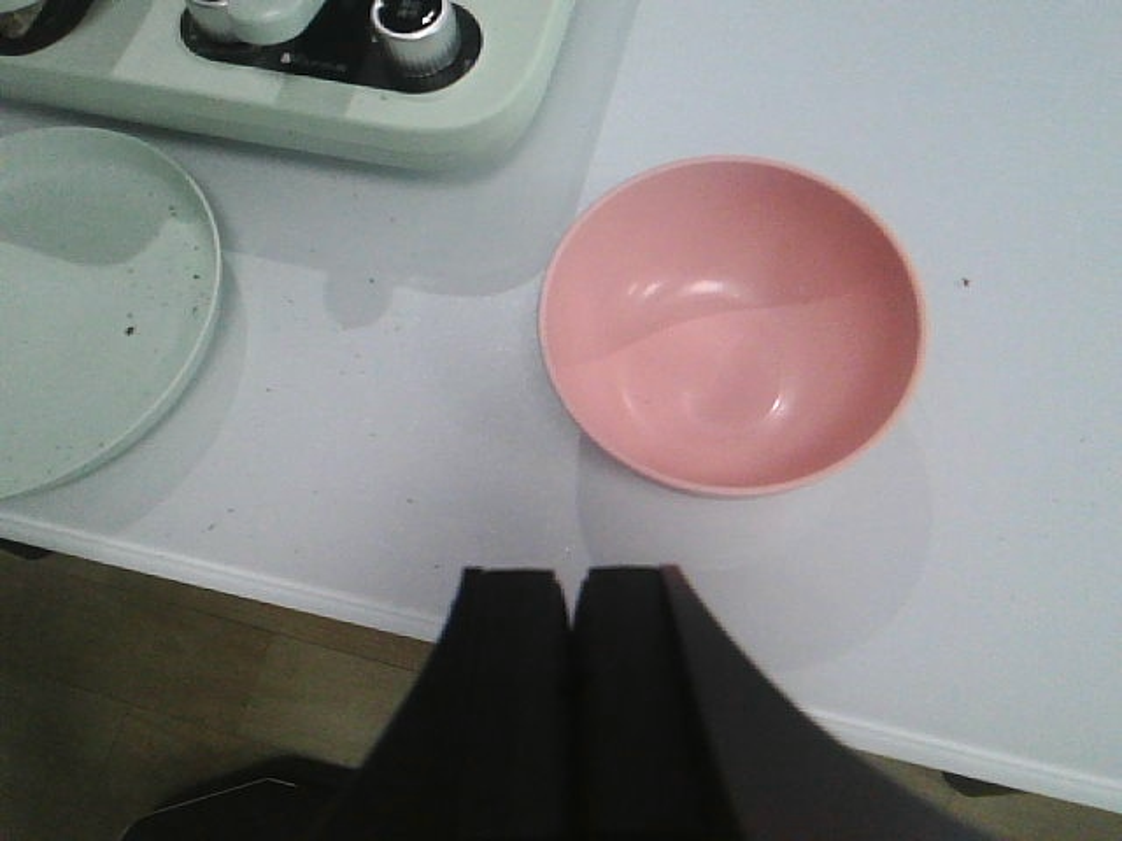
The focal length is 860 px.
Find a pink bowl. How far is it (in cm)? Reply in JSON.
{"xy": [730, 325], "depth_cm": 35.8}
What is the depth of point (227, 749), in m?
1.074
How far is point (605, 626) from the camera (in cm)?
9.9
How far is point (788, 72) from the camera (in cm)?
42.0
